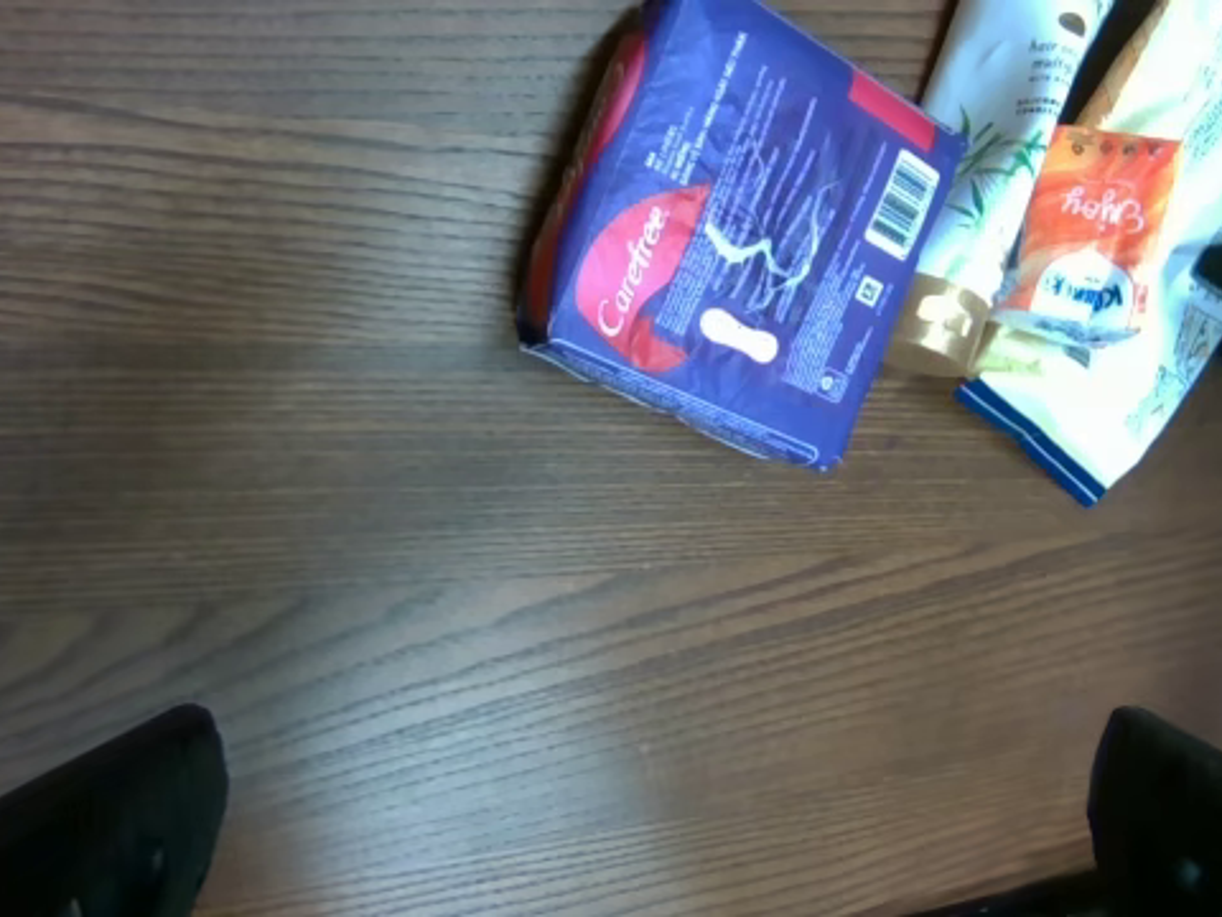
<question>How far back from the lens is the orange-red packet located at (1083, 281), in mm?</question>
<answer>295 mm.</answer>
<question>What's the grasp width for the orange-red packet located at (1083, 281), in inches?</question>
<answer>2.0 in.</answer>
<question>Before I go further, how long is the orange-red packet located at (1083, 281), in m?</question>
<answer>0.077 m.</answer>
